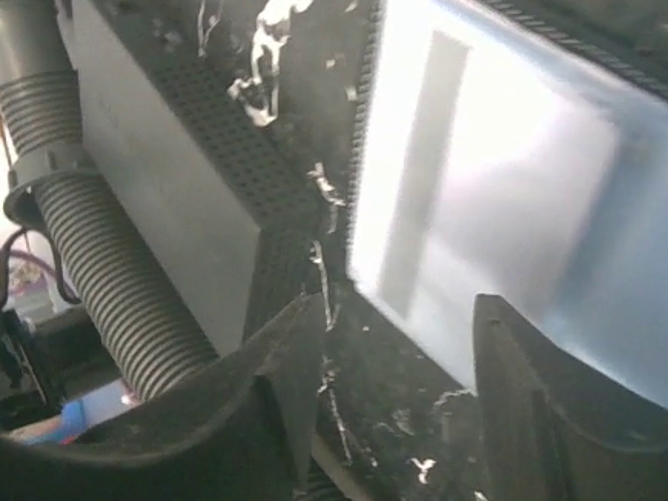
the spot at [443, 65] range from camera (cm) = 14.4
the spot at [79, 131] range from camera (cm) = 37.4
the spot at [358, 106] range from camera (cm) = 19.8
the spot at [539, 76] range from camera (cm) = 12.6
the spot at [536, 451] range from camera (cm) = 7.4
the spot at [117, 203] range from camera (cm) = 36.1
